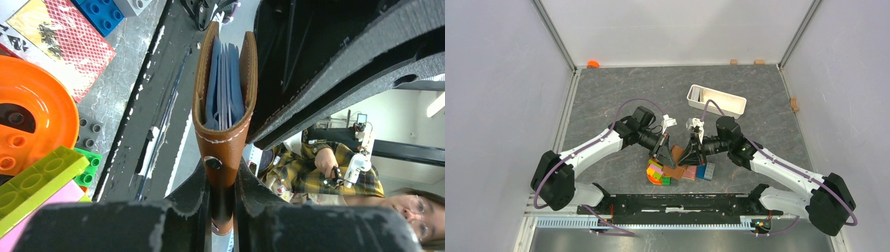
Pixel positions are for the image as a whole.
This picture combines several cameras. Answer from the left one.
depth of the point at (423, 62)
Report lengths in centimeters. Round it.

9cm.

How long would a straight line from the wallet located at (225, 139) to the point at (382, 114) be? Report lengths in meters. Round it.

4.45m.

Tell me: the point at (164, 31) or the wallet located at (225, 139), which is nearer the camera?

The wallet located at (225, 139).

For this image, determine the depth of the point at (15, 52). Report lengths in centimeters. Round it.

16cm.

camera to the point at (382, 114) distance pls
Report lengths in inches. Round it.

145in.

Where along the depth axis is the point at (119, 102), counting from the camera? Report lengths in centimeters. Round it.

27cm.

